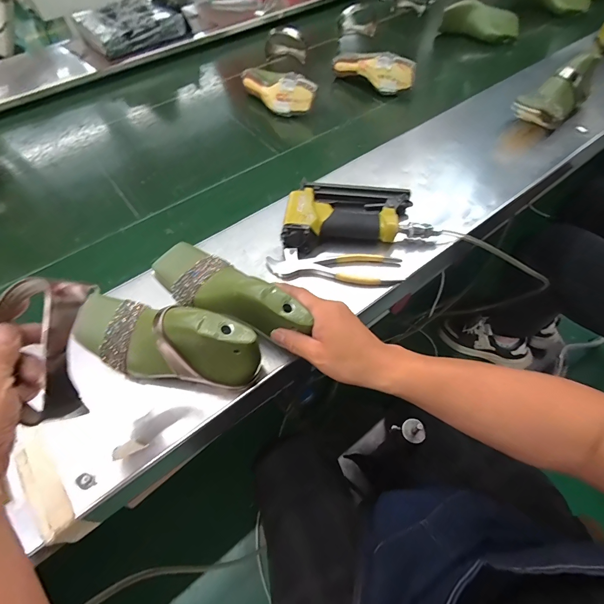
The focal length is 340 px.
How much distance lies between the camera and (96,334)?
402mm

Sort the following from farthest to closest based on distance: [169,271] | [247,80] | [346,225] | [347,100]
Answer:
[347,100] → [247,80] → [346,225] → [169,271]

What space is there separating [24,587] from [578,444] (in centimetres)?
45.5

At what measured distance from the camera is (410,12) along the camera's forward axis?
116.8cm

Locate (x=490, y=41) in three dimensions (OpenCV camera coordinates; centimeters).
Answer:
(55.1, -76.1, 99.9)

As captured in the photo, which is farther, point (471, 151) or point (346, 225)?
point (471, 151)

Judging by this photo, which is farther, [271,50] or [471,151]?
[271,50]

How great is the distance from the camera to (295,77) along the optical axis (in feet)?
2.416

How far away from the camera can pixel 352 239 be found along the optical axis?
0.524 m

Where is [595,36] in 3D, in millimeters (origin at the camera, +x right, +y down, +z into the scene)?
(816, -737, 952)

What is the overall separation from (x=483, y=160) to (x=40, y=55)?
144.0cm

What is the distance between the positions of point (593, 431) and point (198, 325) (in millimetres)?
383

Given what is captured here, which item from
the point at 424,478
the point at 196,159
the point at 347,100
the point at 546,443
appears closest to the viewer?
the point at 546,443

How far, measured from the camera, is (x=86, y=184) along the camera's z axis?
0.682 meters

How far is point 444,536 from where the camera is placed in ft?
1.409

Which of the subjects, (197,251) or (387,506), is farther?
(387,506)

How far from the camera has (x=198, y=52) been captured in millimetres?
1132

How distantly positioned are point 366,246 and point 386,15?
1.182 metres

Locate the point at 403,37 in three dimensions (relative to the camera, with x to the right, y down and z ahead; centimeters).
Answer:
(36.9, -95.8, 124.2)

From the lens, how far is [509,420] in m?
0.343

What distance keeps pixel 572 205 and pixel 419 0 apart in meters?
0.858

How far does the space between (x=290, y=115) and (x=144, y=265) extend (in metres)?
0.499

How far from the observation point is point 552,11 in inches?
46.69
